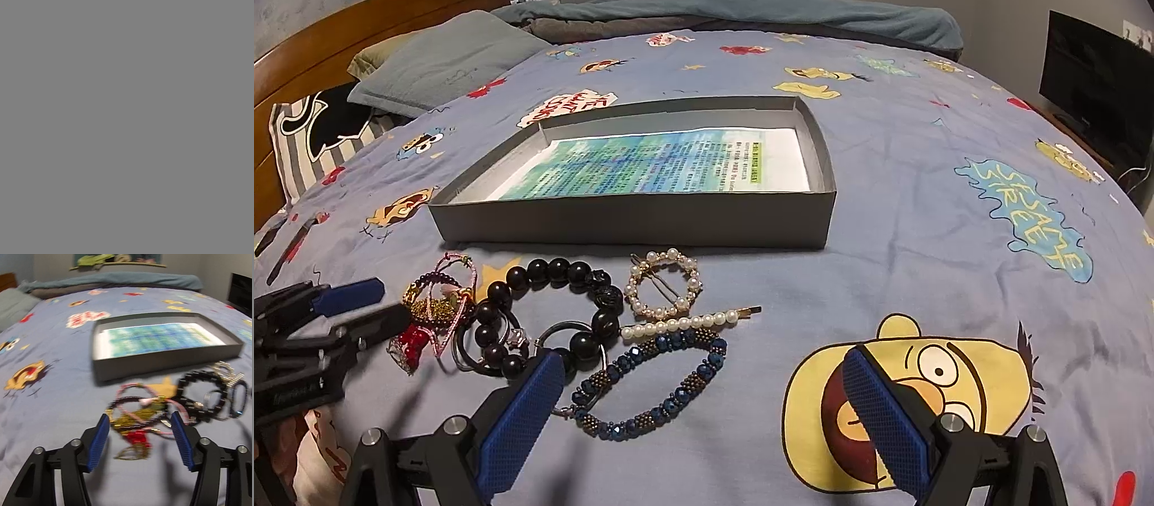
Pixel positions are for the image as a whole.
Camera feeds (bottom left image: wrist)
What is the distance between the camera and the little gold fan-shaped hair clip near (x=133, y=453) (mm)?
130 millimetres.
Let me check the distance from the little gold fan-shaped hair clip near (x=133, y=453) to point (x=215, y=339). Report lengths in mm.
313 millimetres.
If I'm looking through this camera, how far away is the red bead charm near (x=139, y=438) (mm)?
133 millimetres.
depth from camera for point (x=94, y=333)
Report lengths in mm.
264 millimetres.
